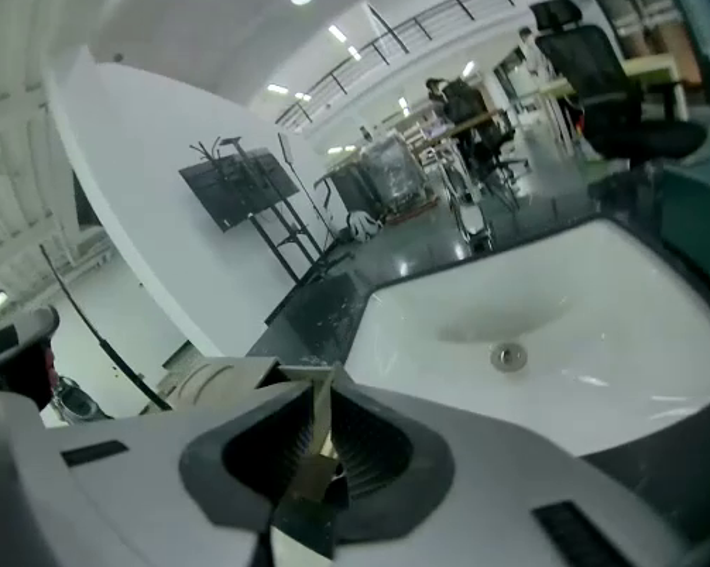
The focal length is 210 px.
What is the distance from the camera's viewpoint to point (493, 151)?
1940mm

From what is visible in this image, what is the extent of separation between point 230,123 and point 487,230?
3.025 metres

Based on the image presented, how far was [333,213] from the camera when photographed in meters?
3.034

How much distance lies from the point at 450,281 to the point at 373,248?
82.22 inches

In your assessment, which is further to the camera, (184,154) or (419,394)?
(184,154)

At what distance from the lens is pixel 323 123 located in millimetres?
4679

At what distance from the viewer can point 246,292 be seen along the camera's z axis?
1764 mm

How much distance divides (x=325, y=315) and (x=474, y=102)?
2.578 m

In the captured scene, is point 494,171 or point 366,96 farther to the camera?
point 366,96

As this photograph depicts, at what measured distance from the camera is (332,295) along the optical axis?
48.9 cm

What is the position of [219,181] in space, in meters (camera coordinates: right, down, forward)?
(-1.142, -0.887, 1.491)

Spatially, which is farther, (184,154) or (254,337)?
(184,154)

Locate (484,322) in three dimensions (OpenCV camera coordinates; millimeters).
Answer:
(235, 70, 361)

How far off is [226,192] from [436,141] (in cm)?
163.8

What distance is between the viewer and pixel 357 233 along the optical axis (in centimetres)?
276.8

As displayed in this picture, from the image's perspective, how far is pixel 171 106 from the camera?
1.272m

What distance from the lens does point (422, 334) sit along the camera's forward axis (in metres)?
0.418
